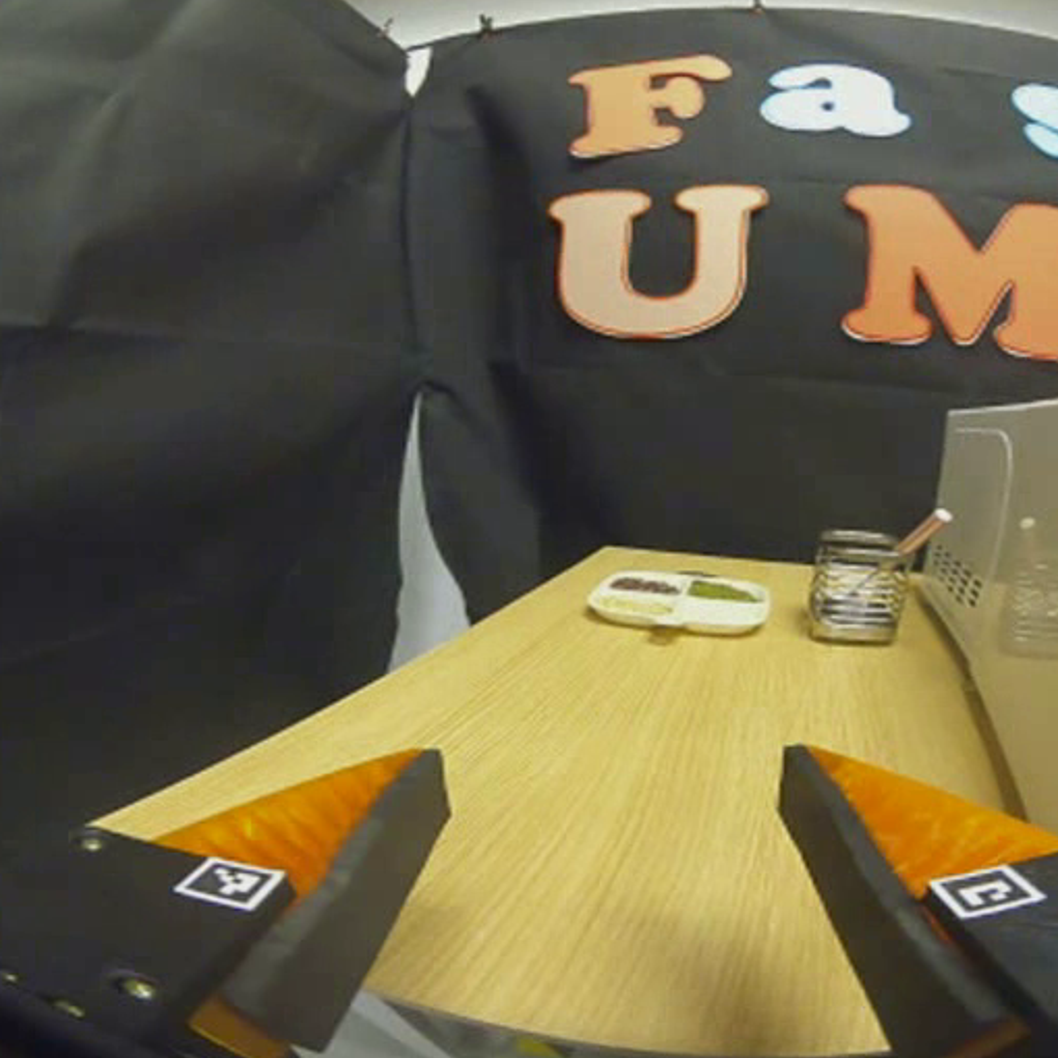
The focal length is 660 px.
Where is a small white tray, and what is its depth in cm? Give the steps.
Location: (683, 598)
Endpoints: (590, 593), (770, 610)
Apparent size = √((770 − 590)² + (610 − 593)²) = 181 px
True size ≈ 16.6 cm
Depth = focal length × true size ÷ apparent size = 660 × 16.6 ÷ 181 = 60.5 cm
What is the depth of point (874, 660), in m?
0.488
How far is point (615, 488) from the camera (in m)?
1.015
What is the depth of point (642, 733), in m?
0.371
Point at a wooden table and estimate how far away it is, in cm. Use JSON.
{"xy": [623, 845], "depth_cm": 26.0}
